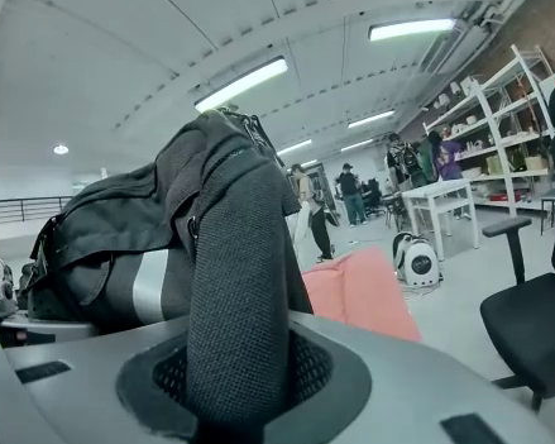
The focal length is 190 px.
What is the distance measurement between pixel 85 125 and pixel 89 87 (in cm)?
76.7

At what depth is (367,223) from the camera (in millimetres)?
4932

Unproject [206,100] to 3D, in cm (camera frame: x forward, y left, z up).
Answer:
(195.5, 81.8, 147.5)

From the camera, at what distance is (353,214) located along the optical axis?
522.3cm

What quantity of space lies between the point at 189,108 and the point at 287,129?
2.690m

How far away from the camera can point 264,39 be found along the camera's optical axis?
1533 mm

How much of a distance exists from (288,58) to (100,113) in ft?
8.625

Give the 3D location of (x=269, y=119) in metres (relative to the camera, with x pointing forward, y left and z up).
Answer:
(3.747, 0.118, 2.168)

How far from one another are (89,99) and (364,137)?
6486 millimetres

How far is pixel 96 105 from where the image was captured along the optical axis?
1.498 metres

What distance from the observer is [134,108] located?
6.256 ft

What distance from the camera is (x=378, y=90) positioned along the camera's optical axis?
137.72 inches

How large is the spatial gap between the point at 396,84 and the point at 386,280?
480.9 cm

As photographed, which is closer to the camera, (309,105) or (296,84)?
(296,84)

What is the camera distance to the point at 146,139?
2.731 m

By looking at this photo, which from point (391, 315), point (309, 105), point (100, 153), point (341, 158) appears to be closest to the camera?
point (391, 315)

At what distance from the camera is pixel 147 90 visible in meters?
1.732

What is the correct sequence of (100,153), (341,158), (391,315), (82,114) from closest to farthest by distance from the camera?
(391,315)
(82,114)
(100,153)
(341,158)

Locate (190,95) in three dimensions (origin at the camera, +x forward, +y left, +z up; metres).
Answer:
(2.177, 1.169, 1.777)

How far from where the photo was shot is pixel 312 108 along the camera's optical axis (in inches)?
146.84

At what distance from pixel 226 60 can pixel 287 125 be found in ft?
9.215

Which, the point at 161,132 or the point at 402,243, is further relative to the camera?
the point at 161,132

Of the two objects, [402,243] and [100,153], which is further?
[100,153]
